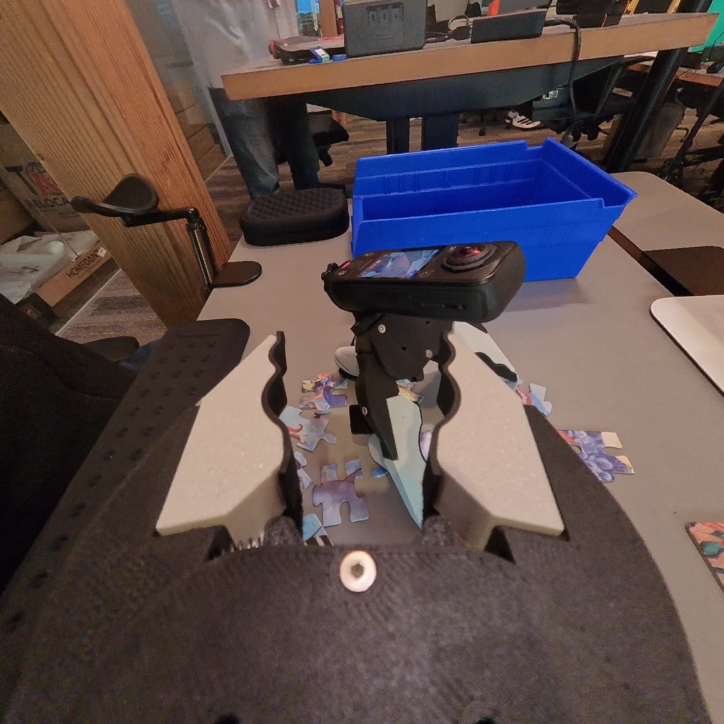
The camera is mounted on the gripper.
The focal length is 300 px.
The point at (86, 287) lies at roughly 189.6 cm from the camera.
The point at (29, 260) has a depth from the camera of 177.2 cm.
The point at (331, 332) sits 36.3 cm from the camera.
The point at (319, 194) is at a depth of 54.2 cm.
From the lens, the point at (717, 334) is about 30.3 cm away.
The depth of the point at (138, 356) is 42.4 cm.
